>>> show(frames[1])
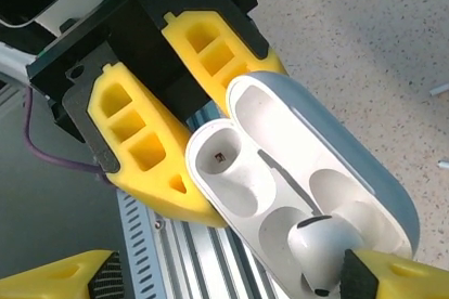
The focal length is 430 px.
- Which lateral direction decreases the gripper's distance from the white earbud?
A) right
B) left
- A) right
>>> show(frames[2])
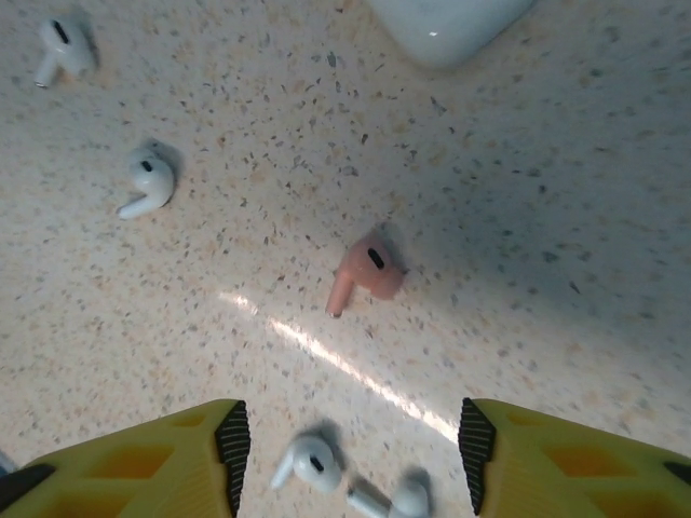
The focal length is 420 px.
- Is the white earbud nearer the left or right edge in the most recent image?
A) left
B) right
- A) left
